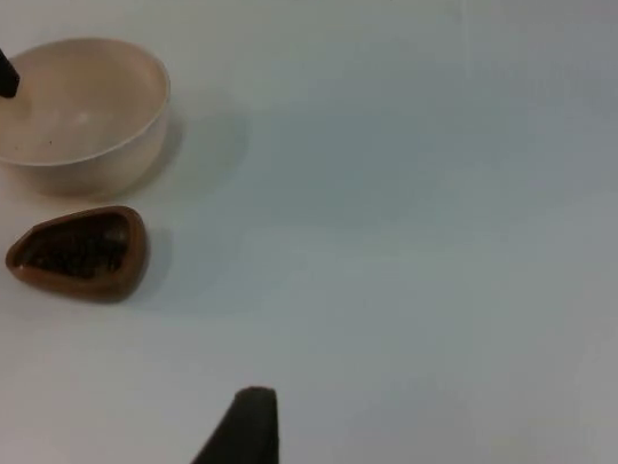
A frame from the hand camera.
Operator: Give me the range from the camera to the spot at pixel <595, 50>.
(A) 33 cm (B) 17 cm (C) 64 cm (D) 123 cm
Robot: C
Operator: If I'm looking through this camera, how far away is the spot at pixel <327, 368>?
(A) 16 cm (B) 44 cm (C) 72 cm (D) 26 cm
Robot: B
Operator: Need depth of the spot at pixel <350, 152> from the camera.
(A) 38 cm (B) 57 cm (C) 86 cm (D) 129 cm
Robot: B
